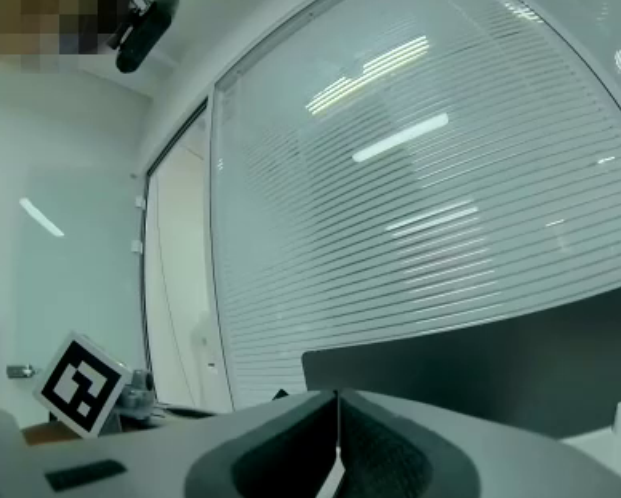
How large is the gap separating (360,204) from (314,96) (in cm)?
43.4

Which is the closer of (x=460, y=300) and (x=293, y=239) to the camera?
(x=460, y=300)

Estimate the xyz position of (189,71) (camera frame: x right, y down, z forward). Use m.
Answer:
(-0.895, -1.292, 1.497)

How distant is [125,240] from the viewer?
144.2 cm

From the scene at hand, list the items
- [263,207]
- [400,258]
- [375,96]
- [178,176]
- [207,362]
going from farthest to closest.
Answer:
[207,362] → [178,176] → [263,207] → [375,96] → [400,258]

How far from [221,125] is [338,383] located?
45.00 inches

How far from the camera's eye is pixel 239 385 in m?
0.710

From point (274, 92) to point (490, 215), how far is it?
0.864 metres

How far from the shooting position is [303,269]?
624mm

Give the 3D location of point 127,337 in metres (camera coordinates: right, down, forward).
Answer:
(-1.152, 0.513, 1.272)

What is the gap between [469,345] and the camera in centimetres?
33.9

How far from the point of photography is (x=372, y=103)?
0.589 m

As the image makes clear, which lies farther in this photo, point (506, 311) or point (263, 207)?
point (263, 207)

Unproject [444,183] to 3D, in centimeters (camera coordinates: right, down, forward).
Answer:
(27.2, -14.1, 44.9)

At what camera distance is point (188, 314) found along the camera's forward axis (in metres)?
1.401

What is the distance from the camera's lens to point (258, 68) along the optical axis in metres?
0.991

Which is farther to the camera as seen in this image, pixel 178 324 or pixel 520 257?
pixel 178 324

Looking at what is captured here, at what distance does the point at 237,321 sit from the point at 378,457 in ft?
2.477

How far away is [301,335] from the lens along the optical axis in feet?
1.943

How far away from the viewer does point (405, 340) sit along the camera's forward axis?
40.7cm

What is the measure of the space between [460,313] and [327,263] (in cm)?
32.0

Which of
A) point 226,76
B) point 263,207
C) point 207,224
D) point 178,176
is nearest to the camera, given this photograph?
point 263,207

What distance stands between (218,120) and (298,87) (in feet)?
1.642
